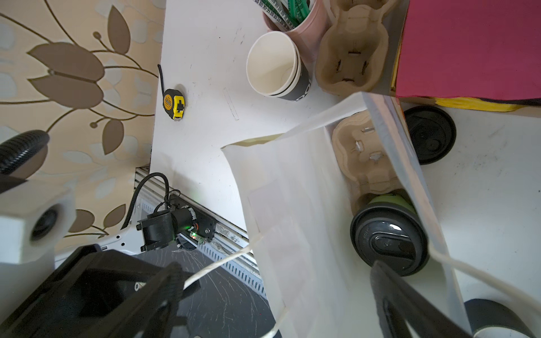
Which is the farther of the takeout coffee and the loose black lid from the gripper's fingertips? Answer: The loose black lid.
Would the gripper fingertips undershoot the bag stand stacked lidless cups given a forward move of 50 cm? Answer yes or no. Answer: No.
Along the camera's axes, how far is it from the cardboard carrier located at 363,158 to the loose black lid located at 430,140 in each of left/right, up/down and forward/back? Answer: Right 8.8 cm; up 2.5 cm; back 3.7 cm.
The takeout coffee is fixed in place; which horizontal direction should the bag stand stacked lidless cups be shifted to reach it? Answer: Right.
If the robot picked up the bag stand stacked lidless cups and carried it over to the cardboard carrier, would it move up or down in the image? Answer: Down.
